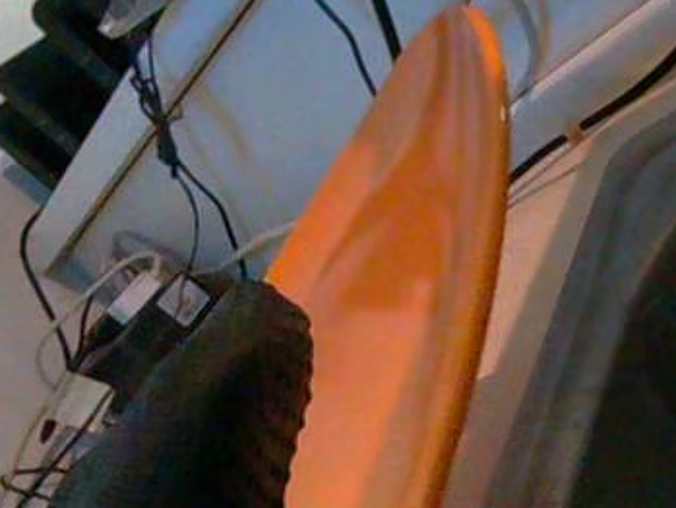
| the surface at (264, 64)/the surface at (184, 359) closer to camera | the surface at (184, 359) |
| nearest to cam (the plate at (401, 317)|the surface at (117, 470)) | the surface at (117, 470) |
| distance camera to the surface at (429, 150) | 20.6 cm |
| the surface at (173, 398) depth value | 7.7 cm |
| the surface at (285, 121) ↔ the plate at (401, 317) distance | 38.2 cm |
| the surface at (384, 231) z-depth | 22.2 cm |
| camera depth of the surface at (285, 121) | 55.4 cm |
